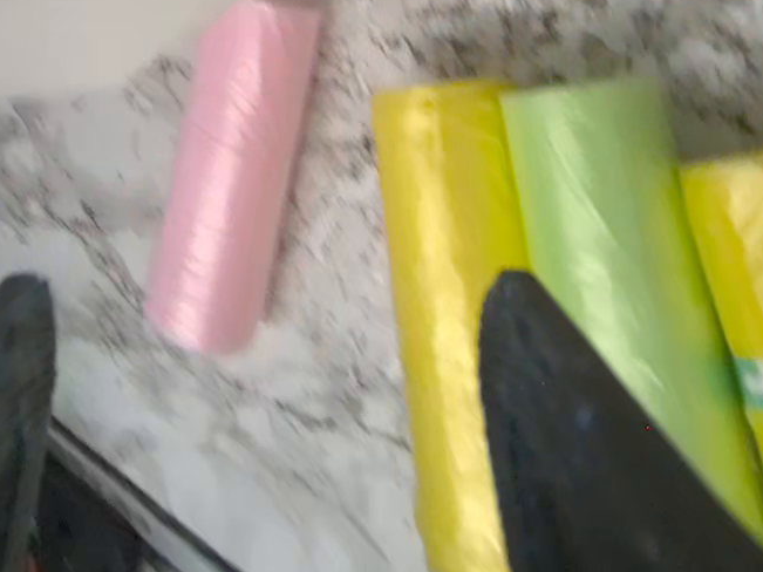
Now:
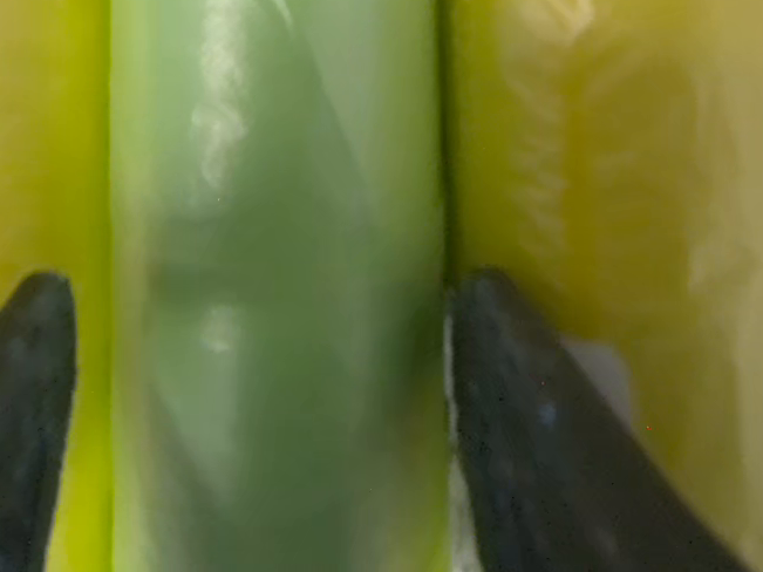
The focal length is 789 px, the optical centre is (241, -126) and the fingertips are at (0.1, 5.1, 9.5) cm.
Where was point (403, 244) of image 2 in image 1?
[682, 325]
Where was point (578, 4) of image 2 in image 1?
[732, 197]
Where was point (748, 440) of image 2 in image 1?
out of view
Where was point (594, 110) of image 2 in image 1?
[752, 249]
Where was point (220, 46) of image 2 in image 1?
[567, 223]
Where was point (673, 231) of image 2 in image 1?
out of view
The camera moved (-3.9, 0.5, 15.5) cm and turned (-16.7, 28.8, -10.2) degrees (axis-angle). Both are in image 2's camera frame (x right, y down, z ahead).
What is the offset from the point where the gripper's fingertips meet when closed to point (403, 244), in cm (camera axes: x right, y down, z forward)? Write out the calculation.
In image 1: (682, 325)
Lens distortion: small
With the camera's turn undone = (682, 325) rotated by (16.7, -28.8, 10.2) degrees = (177, 49)
Parallax in x = 177 - 403 = -226 px
Pixels from centre = 177 - 241 = -64 px
Depth = (focal length * move right - pixels from centre * move ahead) / parallax = (789 * (-3.9) - (-64) * 15.5) / (-226) = (-3077.1 - (-992)) / (-226) = -2085.1 / (-226) = 9.2 cm
Right of the camera ≈ 1.9 cm
Down from the camera ≈ 4.0 cm
From the fingertips = (right, down, depth) - fingertips = (1.9, 4.0, 9.2) - (0.1, 5.1, 9.5) = (1.8, -1.1, -0.3) cm
Would closing now pinch that exact spot? maybe
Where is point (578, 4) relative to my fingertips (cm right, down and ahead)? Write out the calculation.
In image 1: (732, 197)
Lens distortion: small
With the camera's turn undone = (732, 197) rotated by (16.7, -28.8, 10.2) degrees = (236, -44)
Parallax in x = 236 - 578 = -342 px
Pixels from centre = 236 - 241 = -5 px
Depth = (focal length * move right - pixels from centre * move ahead) / parallax = (789 * (-3.9) - (-5) * 15.5) / (-342) = (-3077.1 - (-77.5)) / (-342) = -2999.6 / (-342) = 8.8 cm
Right of the camera ≈ 3.7 cm
Down from the camera ≈ 1.3 cm
From the fingertips = (right, down, depth) - fingertips = (3.7, 1.3, 8.8) - (0.1, 5.1, 9.5) = (3.6, -3.8, -0.7) cm
Would closing now pinch that exact spot? no
